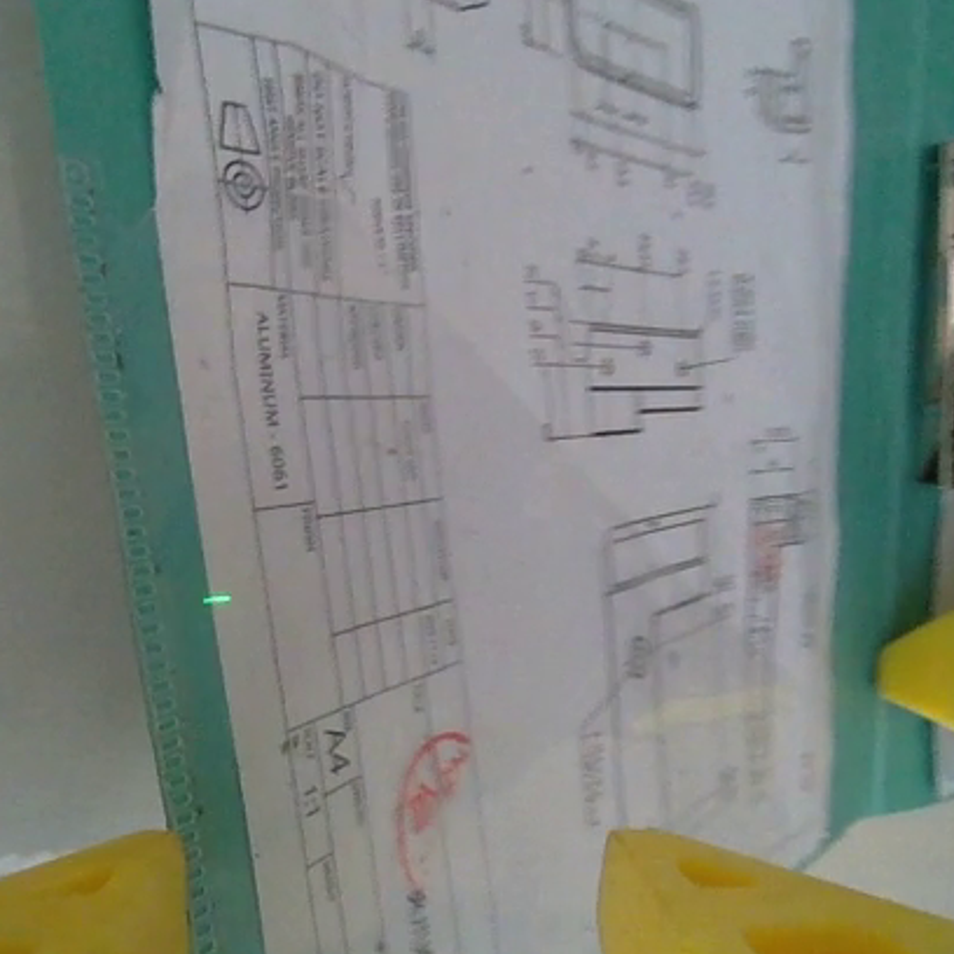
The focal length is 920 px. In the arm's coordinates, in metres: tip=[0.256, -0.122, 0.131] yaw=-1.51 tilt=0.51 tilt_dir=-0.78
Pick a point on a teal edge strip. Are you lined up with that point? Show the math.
Teal edge strip: at (913, 19)
Going straight down, the gripper lands at: (191, 640)
Offset right in the picture ≈ 0.193 m
Offset up in the picture ≈ 0.151 m
Picture right, in the arm's axes = (cos(yaw), sin(yaw)) = (cos(-1.51), sin(-1.51)) = (0.061, -0.998)
Picture up, in the arm's axes = (-sin(yaw), cos(yaw)) = (0.998, 0.061)
Move = offset right × picture right + offset up × picture up = 0.193 × (0.061, -0.998) + 0.151 × (0.998, 0.061) = (0.162, -0.183) m
Goal = tip + move = (0.256, -0.122) + (0.162, -0.183) = (0.418, -0.305) m
Length of the move = √(0.162² + (-0.183)²) = 0.244 m
Lined up (within 0.02 m)? 0.244 ≥ 0.02, so no
